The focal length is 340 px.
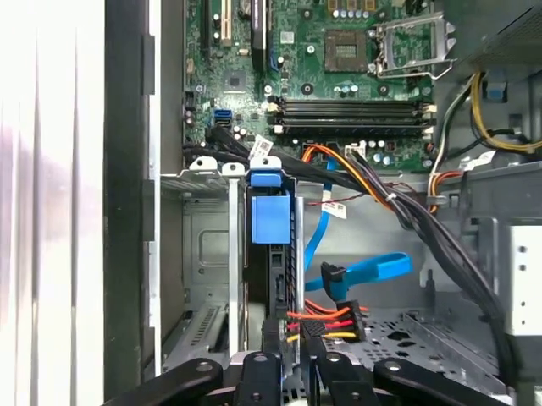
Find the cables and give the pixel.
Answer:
[263, 146]

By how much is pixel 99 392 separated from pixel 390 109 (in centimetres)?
40.8

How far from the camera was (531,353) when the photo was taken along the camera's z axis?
202 millimetres

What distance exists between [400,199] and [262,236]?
14.5cm

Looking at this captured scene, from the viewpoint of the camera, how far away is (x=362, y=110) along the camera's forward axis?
321mm

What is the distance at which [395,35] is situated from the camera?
33.2 cm

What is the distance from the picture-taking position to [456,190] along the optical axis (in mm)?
285

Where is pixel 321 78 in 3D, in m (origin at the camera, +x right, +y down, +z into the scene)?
(0.052, -0.127, 0.330)

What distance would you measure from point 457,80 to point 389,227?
6.44 inches

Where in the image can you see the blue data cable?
[364,271]

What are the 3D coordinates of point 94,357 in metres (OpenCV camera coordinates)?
(-0.179, 0.155, 0.341)

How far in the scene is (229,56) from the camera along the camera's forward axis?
330 millimetres

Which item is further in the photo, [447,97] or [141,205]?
[447,97]

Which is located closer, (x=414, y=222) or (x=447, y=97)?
(x=414, y=222)

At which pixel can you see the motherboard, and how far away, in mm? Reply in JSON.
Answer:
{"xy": [339, 85], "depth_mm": 331}

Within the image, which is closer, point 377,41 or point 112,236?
point 112,236

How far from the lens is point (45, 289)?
34.2cm

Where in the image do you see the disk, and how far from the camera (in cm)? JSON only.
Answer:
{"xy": [271, 222], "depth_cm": 18.6}

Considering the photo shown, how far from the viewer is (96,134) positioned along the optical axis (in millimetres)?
346

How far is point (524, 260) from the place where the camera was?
18.3cm

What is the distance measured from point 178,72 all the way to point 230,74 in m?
0.052
